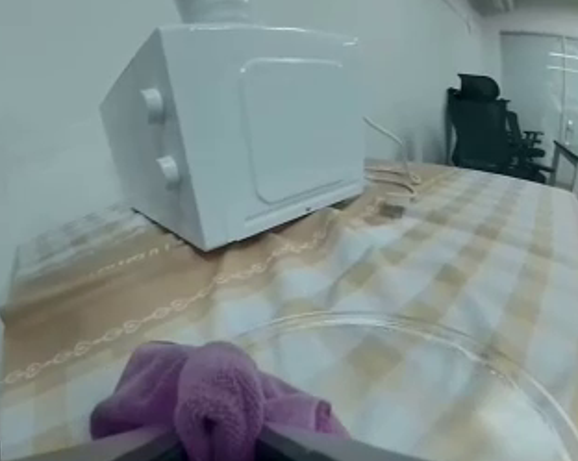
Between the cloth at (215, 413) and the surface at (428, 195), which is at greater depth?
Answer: the surface at (428, 195)
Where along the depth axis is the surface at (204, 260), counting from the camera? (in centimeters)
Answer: about 33.0 centimetres
